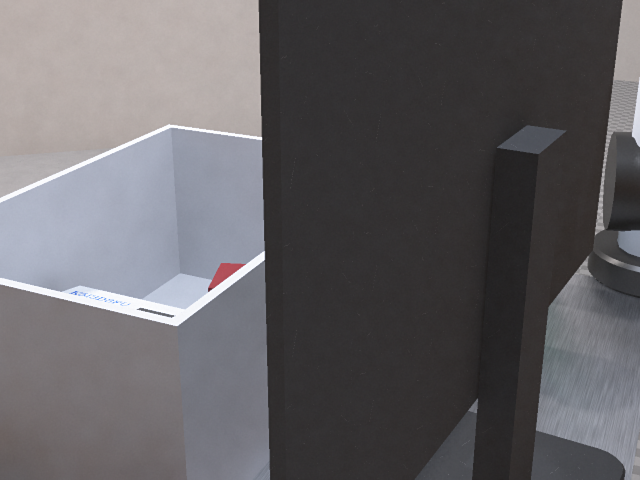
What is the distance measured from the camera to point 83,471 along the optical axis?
0.667 metres

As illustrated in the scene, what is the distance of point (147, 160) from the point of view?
3.160 ft

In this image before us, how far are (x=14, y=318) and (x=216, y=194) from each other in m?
0.381

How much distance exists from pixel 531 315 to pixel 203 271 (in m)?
0.517

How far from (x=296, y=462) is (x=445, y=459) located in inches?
13.66

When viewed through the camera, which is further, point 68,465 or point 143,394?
point 68,465

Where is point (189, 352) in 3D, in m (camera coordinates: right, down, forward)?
(-0.082, 0.071, 0.600)

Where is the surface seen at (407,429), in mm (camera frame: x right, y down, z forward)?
(47, 102, 513)

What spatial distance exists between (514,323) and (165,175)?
0.515 m

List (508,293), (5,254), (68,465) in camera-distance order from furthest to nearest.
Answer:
(5,254)
(68,465)
(508,293)

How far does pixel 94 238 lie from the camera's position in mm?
905

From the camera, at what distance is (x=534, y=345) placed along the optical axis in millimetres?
615

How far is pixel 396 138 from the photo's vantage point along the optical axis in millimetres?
428

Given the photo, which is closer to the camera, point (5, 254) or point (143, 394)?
point (143, 394)

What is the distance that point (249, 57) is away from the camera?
379.1 centimetres

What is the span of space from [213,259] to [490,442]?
0.480 meters

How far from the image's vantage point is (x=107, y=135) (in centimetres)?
375.6

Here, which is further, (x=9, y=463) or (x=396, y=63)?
(x=9, y=463)

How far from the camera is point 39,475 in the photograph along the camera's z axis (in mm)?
690

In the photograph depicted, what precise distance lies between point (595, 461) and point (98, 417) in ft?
1.214

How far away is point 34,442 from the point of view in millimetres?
679

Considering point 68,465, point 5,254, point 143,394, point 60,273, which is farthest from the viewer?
point 60,273

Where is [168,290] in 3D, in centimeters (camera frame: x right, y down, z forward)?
(-16.1, 5.4, 101.5)
